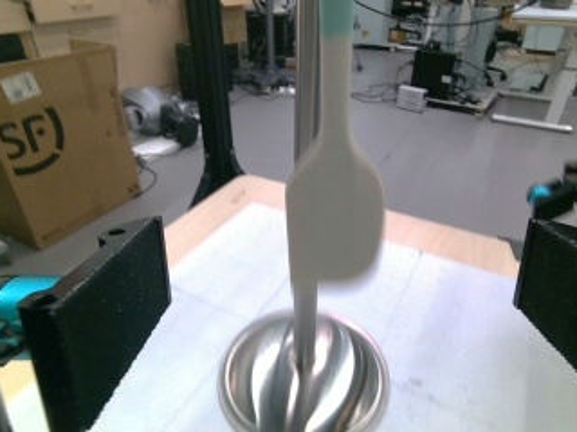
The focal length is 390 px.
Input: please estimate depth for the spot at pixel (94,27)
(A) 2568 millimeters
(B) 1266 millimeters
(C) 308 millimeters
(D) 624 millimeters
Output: (A) 2568 millimeters
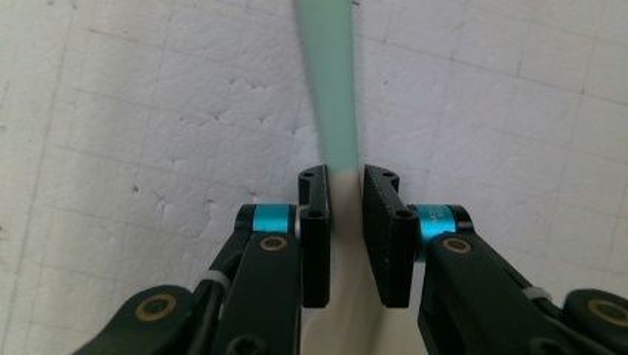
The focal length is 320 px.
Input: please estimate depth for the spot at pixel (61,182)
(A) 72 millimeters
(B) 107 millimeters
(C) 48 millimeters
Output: (B) 107 millimeters
